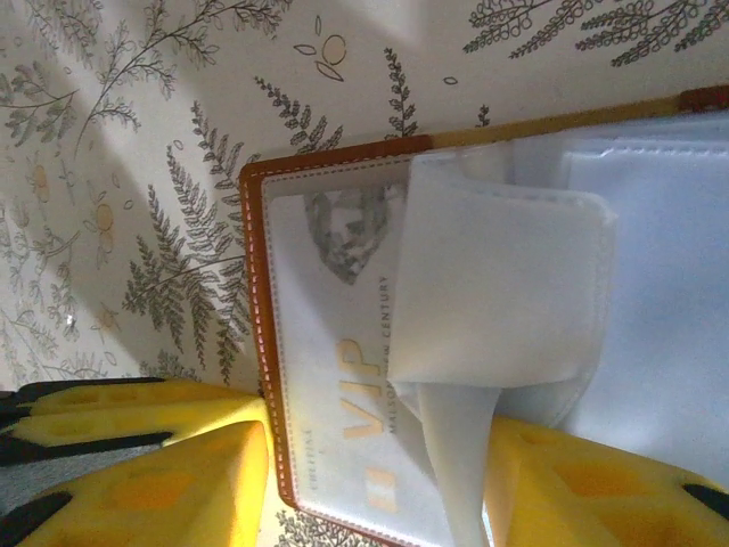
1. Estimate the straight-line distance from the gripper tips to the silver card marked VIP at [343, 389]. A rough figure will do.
Roughly 2 cm
